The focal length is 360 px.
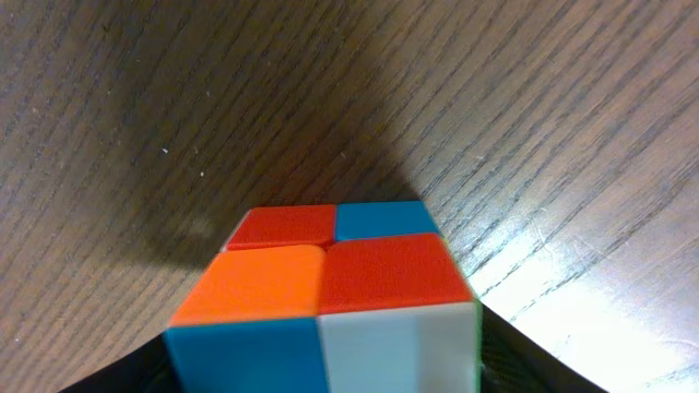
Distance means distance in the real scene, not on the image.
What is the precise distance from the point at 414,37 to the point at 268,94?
4.0cm

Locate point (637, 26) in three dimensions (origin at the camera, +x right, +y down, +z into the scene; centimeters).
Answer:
(7.2, -4.2, 8.7)

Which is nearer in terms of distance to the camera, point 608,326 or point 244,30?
point 244,30

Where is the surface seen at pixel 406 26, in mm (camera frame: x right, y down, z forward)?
(15, -42, 88)

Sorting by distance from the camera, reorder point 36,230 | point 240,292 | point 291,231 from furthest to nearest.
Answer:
point 36,230 → point 291,231 → point 240,292

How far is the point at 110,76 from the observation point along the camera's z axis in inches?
3.63

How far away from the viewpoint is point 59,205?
4.09 inches

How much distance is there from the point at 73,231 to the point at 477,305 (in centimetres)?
11.5

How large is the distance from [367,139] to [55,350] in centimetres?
12.9

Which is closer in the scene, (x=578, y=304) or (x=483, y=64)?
(x=483, y=64)

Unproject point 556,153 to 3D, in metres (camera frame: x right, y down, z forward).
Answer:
(0.058, -0.012, 0.097)

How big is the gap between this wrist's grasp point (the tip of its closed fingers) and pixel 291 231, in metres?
0.030

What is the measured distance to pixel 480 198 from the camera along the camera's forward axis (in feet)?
0.333

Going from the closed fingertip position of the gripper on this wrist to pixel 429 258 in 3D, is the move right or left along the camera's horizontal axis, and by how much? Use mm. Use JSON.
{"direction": "right", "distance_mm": 17}

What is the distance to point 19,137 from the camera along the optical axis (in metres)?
0.097

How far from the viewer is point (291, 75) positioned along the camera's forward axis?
92 millimetres

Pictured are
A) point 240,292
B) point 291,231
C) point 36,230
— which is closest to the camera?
point 240,292

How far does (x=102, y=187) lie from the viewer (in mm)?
102

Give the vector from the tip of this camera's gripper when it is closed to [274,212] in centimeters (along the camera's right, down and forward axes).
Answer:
(-2.0, -3.0, 0.4)

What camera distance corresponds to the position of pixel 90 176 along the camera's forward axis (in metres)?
0.101

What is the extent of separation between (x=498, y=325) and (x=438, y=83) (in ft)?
0.197

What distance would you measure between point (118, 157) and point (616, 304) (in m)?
0.158

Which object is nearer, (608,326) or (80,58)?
(80,58)

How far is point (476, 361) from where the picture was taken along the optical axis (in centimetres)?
6.3

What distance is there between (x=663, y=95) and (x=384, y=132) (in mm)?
73

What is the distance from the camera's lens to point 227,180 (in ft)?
0.331

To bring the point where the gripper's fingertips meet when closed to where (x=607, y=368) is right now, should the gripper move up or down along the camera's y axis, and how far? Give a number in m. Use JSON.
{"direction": "down", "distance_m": 0.025}
